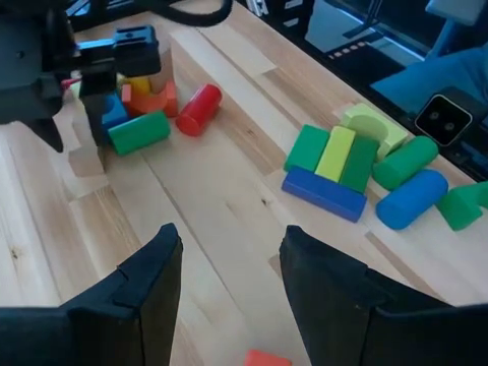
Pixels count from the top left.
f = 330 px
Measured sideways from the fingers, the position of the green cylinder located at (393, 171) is 6.8 inches to the right.
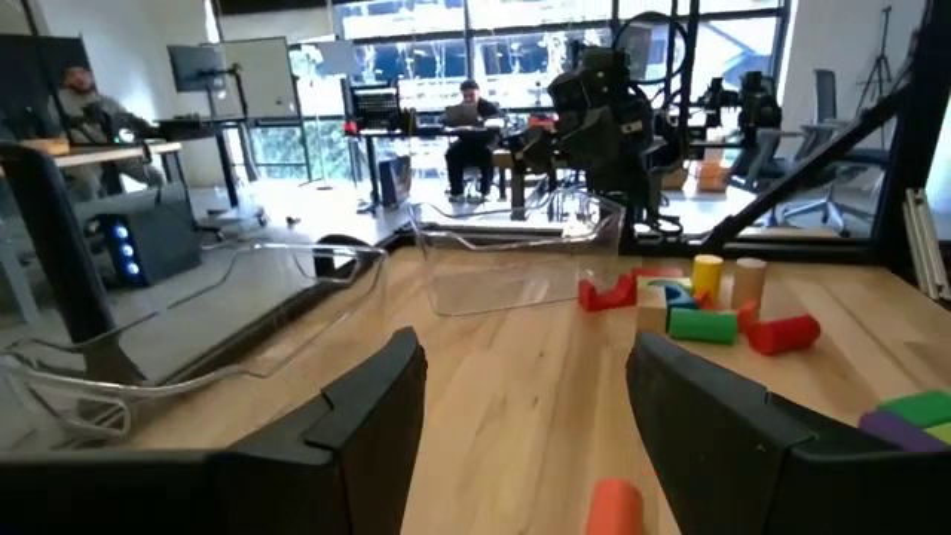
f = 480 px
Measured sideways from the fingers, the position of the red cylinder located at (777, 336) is 10.0 inches to the right.
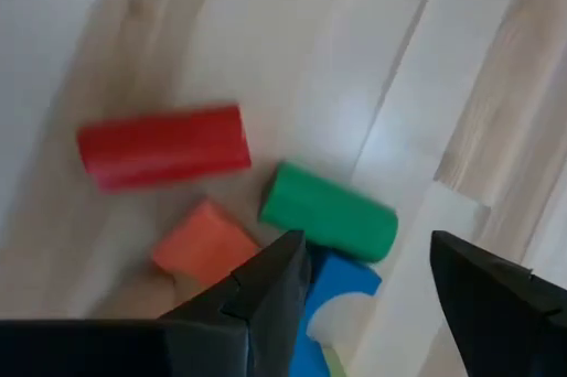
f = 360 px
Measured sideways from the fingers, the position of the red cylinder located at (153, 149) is 3.2 inches to the left.
